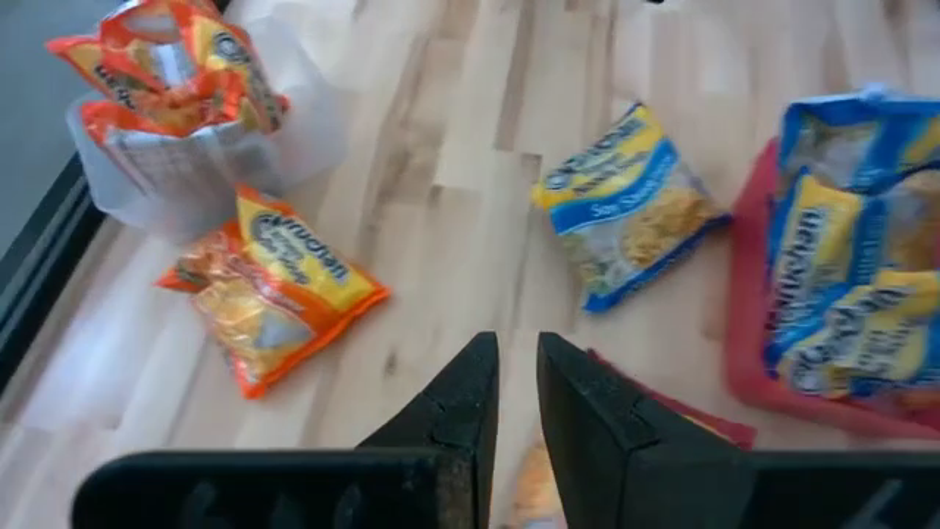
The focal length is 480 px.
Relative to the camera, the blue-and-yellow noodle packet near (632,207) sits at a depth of fourteen inches.
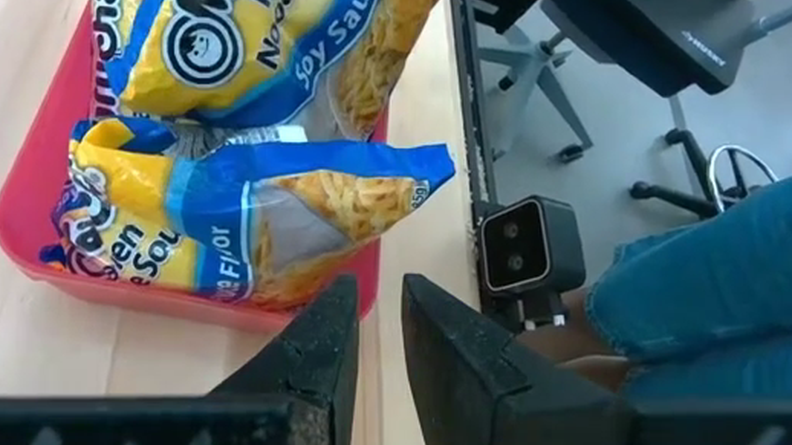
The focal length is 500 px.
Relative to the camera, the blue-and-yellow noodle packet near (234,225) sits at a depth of five inches.
